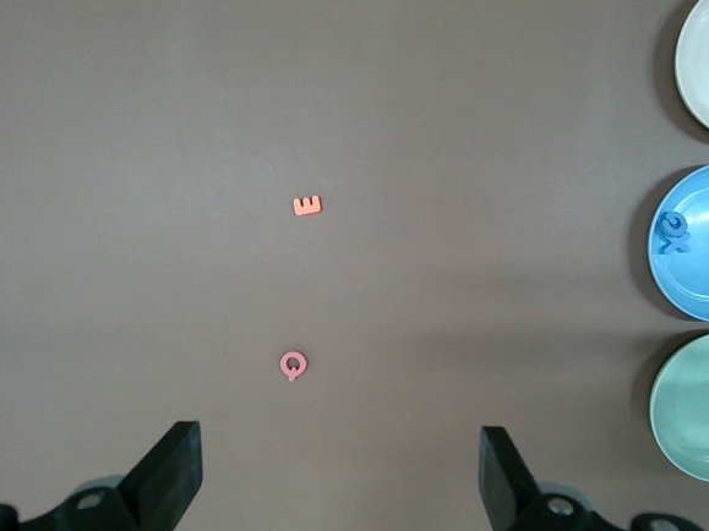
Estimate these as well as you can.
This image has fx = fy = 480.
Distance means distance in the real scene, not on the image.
The distance from pixel (541, 7) to pixel (583, 368) is 45.5 cm.
The picture puts pixel (583, 368) at a depth of 60.2 cm.
Taking depth into account, pixel (261, 436) and pixel (682, 116) are 67.3 cm apart.
The z-distance from the camera to pixel (397, 365) is 61.2 cm.
